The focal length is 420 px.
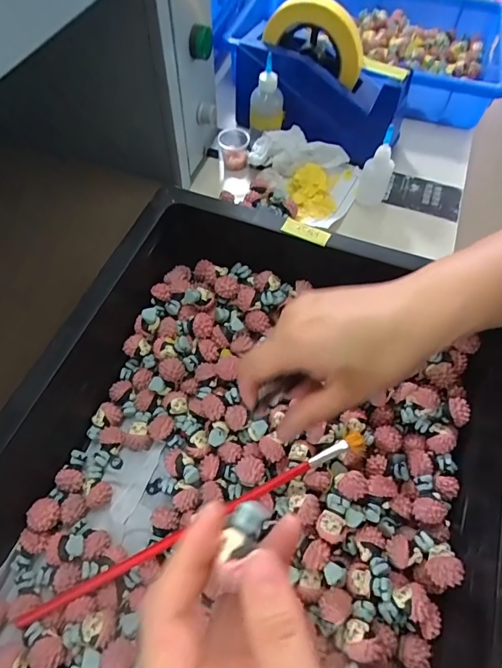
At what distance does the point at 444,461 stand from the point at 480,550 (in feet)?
0.191

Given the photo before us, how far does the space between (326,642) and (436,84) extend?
601 mm

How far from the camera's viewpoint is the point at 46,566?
11.23 inches

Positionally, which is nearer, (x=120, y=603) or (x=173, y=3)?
(x=120, y=603)

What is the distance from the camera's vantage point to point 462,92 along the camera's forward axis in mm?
525

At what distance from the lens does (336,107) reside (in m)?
0.495

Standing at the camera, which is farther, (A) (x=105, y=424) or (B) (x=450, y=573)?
(A) (x=105, y=424)

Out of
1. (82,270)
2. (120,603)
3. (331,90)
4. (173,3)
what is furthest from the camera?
(331,90)

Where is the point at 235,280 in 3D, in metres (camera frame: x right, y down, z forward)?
(-0.014, -0.048, 0.375)

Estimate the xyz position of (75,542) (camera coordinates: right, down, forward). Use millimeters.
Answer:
(-116, 139, 282)

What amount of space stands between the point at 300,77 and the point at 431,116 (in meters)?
0.201

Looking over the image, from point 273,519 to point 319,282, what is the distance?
0.195 m

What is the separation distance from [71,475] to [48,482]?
1.8 cm

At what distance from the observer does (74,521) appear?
0.297 metres

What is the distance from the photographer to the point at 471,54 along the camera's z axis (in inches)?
24.49

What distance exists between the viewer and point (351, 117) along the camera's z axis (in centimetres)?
50.0

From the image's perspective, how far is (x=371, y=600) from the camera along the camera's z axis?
255 millimetres

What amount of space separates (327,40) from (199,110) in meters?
0.167

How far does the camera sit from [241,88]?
1.753 ft

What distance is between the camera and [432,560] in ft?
0.837

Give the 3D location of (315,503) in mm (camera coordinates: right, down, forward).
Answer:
(44, 114, 284)

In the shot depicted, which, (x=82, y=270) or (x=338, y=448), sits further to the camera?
(x=82, y=270)

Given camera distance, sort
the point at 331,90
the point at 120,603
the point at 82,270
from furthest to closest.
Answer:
the point at 331,90 → the point at 82,270 → the point at 120,603
